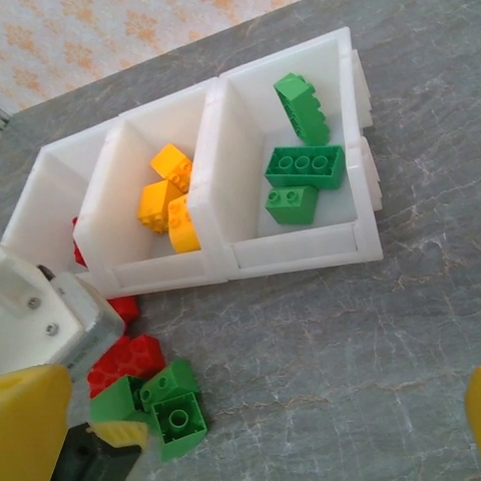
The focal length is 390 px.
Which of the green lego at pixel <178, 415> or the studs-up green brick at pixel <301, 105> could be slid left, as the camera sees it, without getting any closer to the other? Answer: the green lego
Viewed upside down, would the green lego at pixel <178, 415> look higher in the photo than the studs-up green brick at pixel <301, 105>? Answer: yes
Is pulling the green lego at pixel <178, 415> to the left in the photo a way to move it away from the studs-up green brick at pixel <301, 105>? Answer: yes
